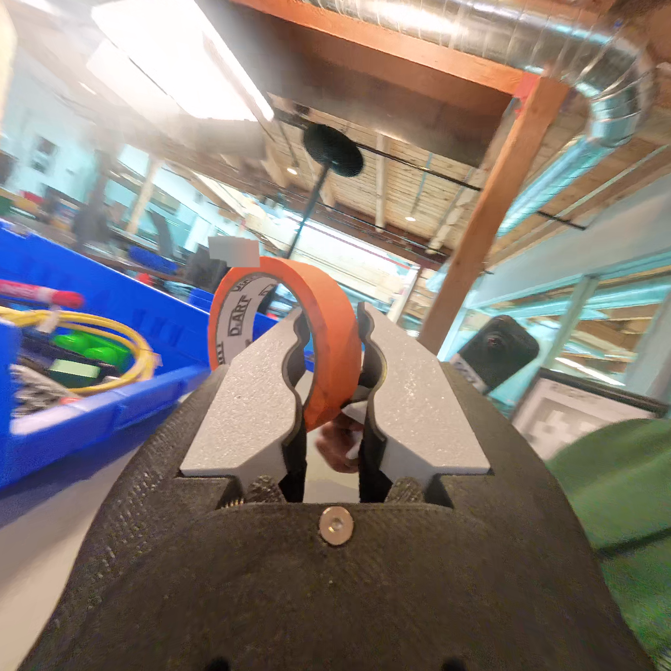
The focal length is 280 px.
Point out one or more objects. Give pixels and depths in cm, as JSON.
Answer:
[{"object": "orange tape roll", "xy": [328, 348], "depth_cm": 11.8}]

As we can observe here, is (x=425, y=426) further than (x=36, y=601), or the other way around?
(x=36, y=601)

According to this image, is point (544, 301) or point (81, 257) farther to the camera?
point (544, 301)

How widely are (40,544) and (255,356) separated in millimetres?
158

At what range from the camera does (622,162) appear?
2.614 m

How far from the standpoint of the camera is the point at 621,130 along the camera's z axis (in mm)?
1559

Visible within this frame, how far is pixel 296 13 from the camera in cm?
202.2

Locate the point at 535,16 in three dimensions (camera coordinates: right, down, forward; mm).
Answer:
(945, -1505, 1330)

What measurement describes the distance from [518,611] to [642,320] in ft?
13.822

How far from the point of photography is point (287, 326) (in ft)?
0.371

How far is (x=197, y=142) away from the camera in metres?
0.714

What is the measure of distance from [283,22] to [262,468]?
3171 mm

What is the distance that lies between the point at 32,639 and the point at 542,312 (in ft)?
15.166

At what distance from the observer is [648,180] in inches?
95.22

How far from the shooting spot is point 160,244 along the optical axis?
266.8cm

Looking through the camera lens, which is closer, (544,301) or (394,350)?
(394,350)

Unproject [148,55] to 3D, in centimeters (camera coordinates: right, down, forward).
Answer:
(-35.8, -53.5, 53.8)

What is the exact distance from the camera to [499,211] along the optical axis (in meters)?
1.739
